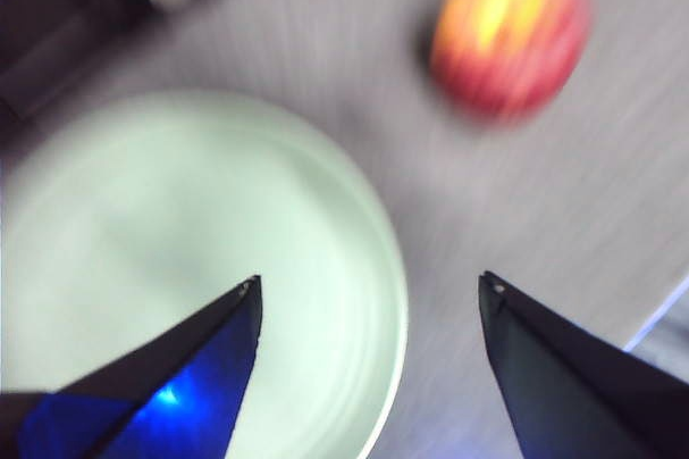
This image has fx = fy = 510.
[request] Gripper aimed at the apple, within 5 centimetres?
[reply] Nope.
[request] What's the spacing between the jaw tips and the green plate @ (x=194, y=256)?
[reply] 15.5 centimetres.
[request] How far into the scene is the apple, counting from the camera?
[reply] 22.4 centimetres.
